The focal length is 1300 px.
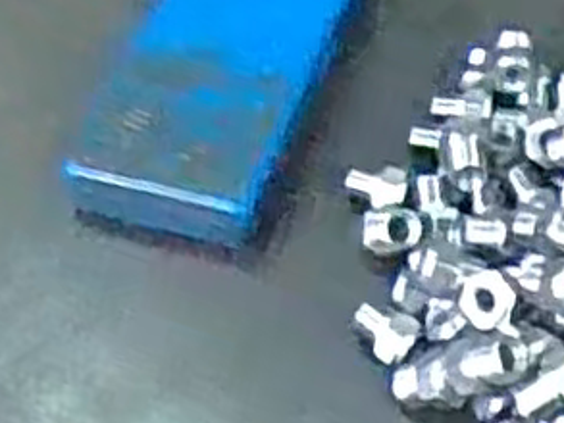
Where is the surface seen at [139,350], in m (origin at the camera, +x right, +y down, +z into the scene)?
(-0.060, 0.059, 0.553)

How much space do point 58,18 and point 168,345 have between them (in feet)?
0.870

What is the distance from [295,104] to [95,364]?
0.159m

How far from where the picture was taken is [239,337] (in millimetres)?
558

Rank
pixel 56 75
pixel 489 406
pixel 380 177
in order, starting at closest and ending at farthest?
1. pixel 489 406
2. pixel 380 177
3. pixel 56 75

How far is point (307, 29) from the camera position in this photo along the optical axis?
64.2 cm

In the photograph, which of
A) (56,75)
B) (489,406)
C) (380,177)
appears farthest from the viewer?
(56,75)

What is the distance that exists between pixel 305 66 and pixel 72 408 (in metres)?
0.204

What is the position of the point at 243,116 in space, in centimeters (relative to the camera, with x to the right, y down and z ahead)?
(-1.8, -4.4, 60.6)

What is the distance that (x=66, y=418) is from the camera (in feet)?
1.739

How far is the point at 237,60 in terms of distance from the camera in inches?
24.41

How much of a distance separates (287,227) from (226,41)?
106mm

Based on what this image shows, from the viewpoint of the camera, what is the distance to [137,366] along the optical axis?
0.550 metres

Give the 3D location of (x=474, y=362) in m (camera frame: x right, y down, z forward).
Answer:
(0.074, 0.058, 0.496)

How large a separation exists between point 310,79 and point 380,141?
0.152 ft

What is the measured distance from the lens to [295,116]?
61.5 cm

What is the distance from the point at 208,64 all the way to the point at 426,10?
0.420 ft

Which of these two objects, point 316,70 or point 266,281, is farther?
point 316,70

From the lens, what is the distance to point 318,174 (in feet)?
1.955

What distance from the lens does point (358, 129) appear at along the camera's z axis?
0.618 m

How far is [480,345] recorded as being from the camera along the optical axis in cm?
50.4

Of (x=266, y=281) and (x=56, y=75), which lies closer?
(x=266, y=281)

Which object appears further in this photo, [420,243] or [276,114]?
[276,114]
